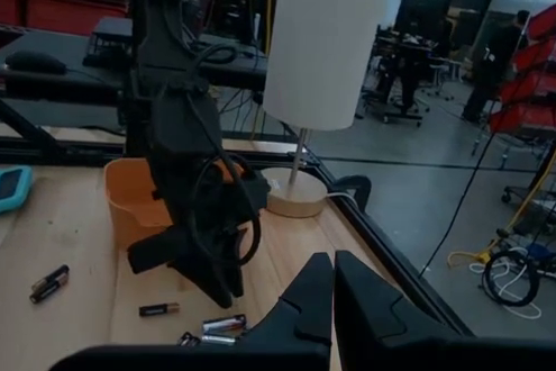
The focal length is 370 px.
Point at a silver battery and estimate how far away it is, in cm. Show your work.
Location: (228, 324)
Edge pixels: (203, 326), (245, 321)
Apparent size = √((245 - 203)² + (326 - 321)²) = 42 px
Real size ≈ 4.8 cm
Depth = focal length · real size / apparent size = 370 · 4.8 / 42 = 42.3 cm
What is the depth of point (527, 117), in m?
3.48
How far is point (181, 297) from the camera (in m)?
0.44
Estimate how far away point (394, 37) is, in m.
4.23
